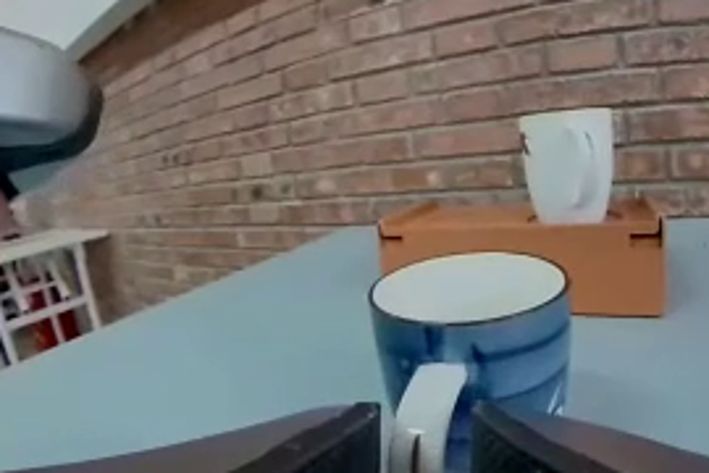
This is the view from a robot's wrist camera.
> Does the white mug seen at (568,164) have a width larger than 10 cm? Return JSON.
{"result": false}
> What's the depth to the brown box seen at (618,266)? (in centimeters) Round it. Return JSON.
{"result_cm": 27}
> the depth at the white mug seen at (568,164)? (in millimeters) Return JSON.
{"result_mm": 283}
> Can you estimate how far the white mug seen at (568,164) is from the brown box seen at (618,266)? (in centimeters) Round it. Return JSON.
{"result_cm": 8}
